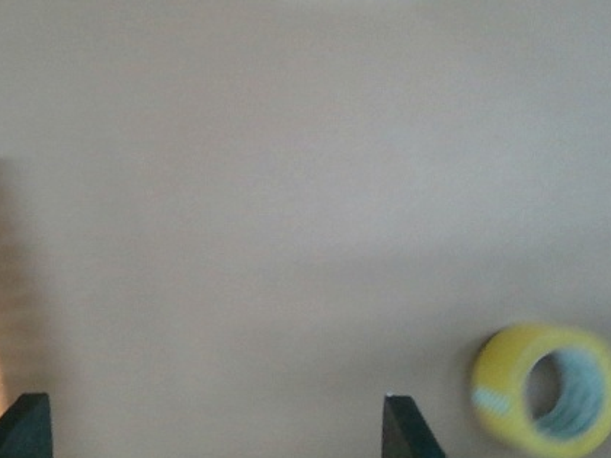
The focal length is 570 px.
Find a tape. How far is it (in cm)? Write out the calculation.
Pixel: (582, 419)
Edges: (535, 455), (557, 326)
Size in the image = √((557 - 535)² + (455 - 326)²) = 131 px
Physical size ≈ 11.0 cm
Depth = focal length × physical size / size in the image = 570 × 11.0 / 131 = 47.9 cm
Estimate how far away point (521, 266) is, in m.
0.522
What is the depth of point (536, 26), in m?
0.544
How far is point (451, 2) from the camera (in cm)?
53.1
